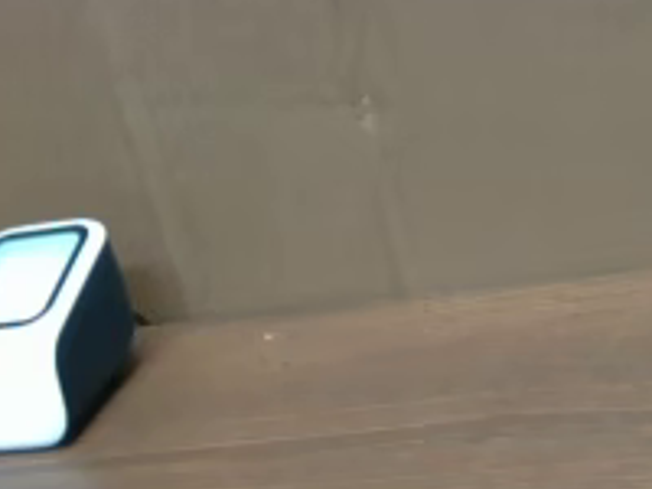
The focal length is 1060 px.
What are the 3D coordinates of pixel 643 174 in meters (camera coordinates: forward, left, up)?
(0.591, -0.181, 0.039)

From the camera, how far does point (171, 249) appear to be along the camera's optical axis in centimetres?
69.5

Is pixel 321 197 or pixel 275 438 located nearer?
pixel 275 438

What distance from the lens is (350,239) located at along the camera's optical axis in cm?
65.7

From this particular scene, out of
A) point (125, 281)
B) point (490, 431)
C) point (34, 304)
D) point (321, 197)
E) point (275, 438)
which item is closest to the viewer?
point (490, 431)

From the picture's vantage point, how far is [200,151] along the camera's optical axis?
66.3cm

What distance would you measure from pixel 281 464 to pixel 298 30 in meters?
0.252

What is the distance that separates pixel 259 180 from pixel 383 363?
0.491 feet

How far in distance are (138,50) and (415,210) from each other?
18.8cm

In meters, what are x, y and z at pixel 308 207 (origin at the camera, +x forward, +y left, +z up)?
(0.656, 0.009, 0.022)

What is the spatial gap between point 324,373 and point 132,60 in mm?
222

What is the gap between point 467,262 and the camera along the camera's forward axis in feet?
2.102

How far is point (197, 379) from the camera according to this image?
0.616 meters

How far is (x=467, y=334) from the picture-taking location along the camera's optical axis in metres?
0.585

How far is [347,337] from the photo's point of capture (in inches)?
24.41

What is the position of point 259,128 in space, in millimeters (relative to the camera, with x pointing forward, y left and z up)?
(646, 38, 67)

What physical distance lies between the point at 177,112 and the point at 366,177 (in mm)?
121

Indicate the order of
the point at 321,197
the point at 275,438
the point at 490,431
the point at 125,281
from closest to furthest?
the point at 490,431 → the point at 275,438 → the point at 321,197 → the point at 125,281

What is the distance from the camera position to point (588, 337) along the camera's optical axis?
1.794 ft

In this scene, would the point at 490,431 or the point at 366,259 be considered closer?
the point at 490,431

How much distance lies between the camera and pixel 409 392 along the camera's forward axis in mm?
540

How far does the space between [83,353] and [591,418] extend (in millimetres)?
282
